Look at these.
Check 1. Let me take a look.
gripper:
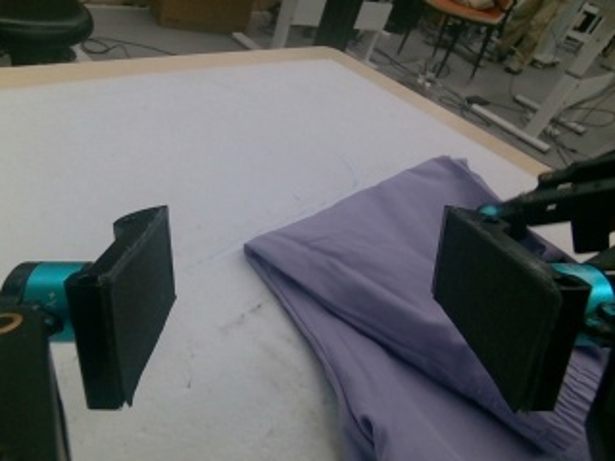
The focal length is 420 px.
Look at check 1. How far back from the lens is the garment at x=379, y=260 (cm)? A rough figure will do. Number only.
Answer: 24
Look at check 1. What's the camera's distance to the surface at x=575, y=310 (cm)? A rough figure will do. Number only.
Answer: 7
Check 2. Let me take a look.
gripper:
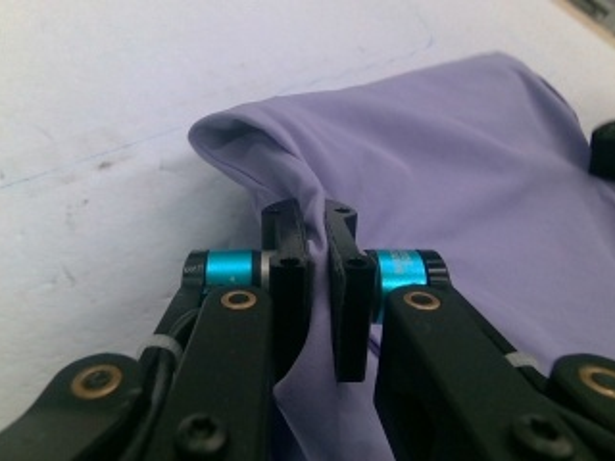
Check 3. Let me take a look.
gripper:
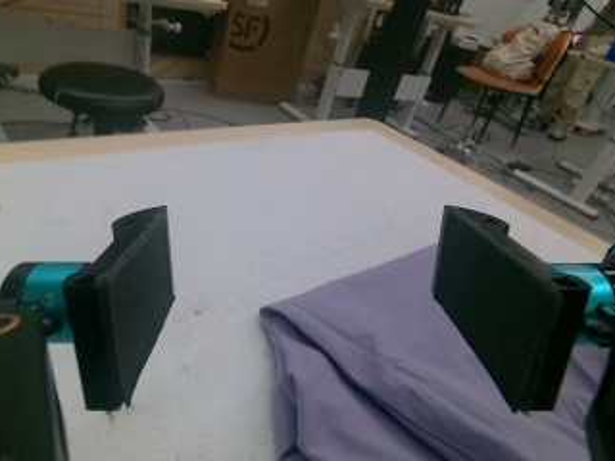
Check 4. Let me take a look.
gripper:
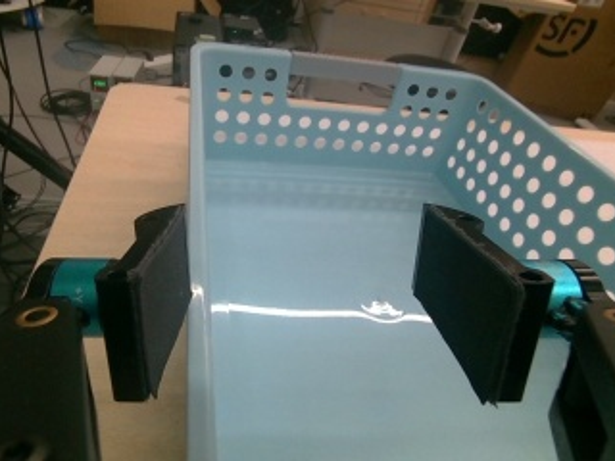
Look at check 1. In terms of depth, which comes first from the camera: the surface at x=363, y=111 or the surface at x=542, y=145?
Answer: surface at x=363, y=111
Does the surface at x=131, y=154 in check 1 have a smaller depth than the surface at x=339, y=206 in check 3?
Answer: yep
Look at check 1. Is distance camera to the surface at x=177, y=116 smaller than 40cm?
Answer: yep
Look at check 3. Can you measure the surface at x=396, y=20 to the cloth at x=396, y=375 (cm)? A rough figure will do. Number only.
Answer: 135
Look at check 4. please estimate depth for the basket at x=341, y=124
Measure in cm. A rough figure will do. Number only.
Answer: 32
